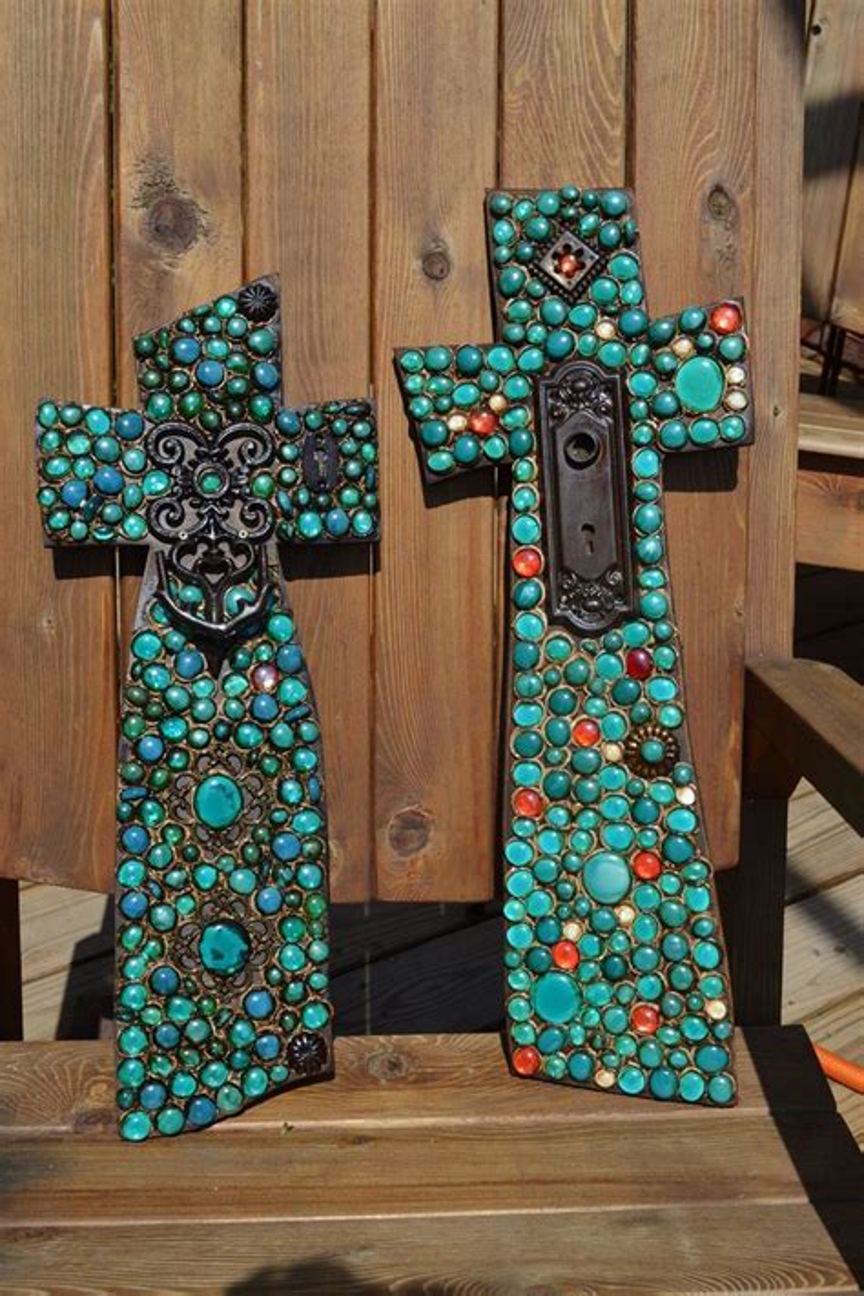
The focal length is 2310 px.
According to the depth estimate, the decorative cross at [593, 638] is 154 cm from the camera.
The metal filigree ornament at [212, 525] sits 152 cm from the camera.
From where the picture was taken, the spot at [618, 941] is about 153 cm away.
